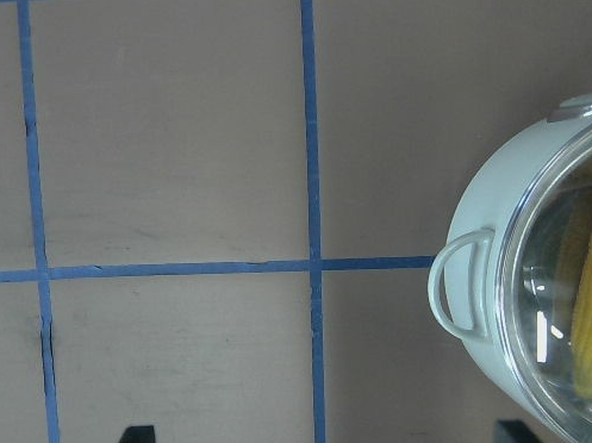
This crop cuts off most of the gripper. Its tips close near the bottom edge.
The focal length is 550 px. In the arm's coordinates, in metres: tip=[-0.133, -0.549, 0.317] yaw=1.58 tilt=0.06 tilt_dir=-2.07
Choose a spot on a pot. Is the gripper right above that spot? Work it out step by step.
Pot: pixel (534, 193)
Going straight down, the gripper lands at: (311, 276)
Offset right in the picture ≈ 0.130 m
Offset up in the picture ≈ 0.070 m
Picture right, in the arm's axes = (cos(yaw), sin(yaw)) = (cos(1.58), sin(1.58)) = (-0.009, 1.000)
Picture up, in the arm's axes = (-sin(yaw), cos(yaw)) = (-1.000, -0.009)
Move = offset right × picture right + offset up × picture up = 0.130 × (-0.009, 1.000) + 0.070 × (-1.000, -0.009) = (-0.071, 0.129) m
New position = tip + move = (-0.133, -0.549) + (-0.071, 0.129) = (-0.204, -0.420) m
Length of the move = √((-0.071)² + 0.129²) = 0.147 m
Lined up (within 0.02 m)? 0.147 ≥ 0.02, so no
